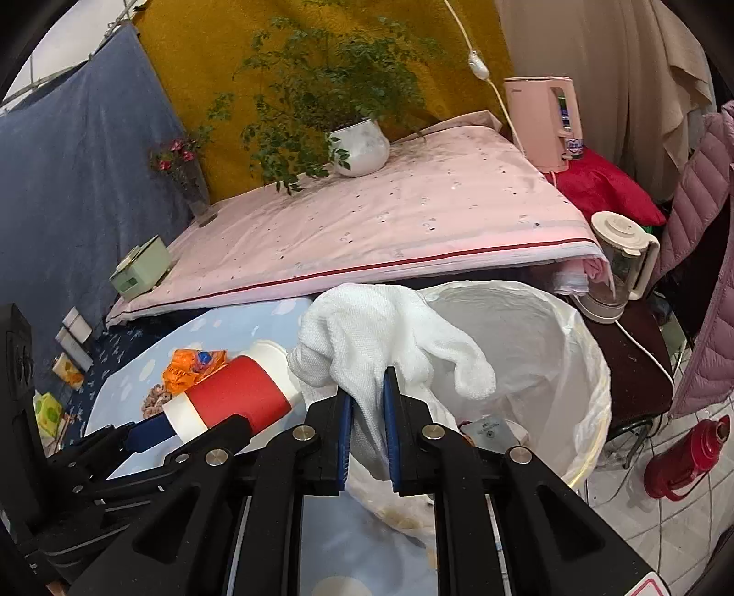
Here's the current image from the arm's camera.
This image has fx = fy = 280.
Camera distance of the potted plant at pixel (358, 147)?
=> roughly 602 mm
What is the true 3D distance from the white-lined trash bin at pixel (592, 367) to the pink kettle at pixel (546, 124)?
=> roughly 585 mm
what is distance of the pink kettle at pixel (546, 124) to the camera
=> roughly 450 mm
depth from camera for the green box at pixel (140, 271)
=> roughly 580 mm
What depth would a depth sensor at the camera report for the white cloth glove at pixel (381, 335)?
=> roughly 121 mm
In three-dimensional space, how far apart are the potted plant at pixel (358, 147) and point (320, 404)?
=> roughly 658 mm
